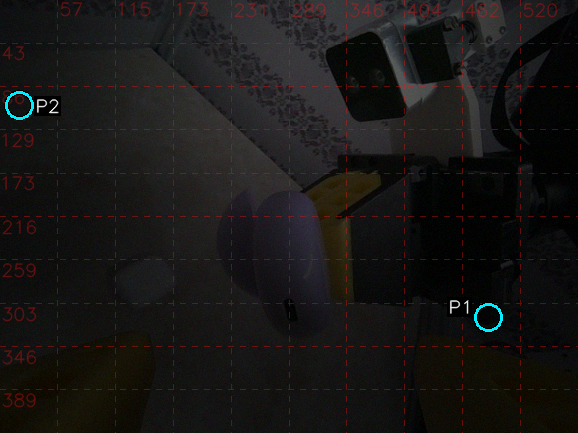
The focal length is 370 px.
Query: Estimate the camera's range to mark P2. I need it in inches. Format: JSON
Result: {"value_in": 16.6}
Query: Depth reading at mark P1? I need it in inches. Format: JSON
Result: {"value_in": 5.9}
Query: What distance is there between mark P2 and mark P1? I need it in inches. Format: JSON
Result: {"value_in": 20.2}
